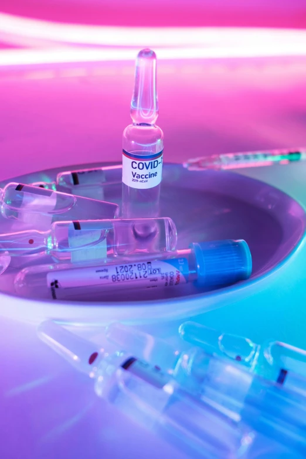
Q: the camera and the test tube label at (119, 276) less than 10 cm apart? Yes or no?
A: No
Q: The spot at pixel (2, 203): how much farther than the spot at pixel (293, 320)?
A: 4.3 cm
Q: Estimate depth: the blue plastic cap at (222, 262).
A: 22.1 cm
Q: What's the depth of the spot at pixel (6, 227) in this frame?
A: 24.6 cm
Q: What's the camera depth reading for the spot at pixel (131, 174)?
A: 24.1 cm
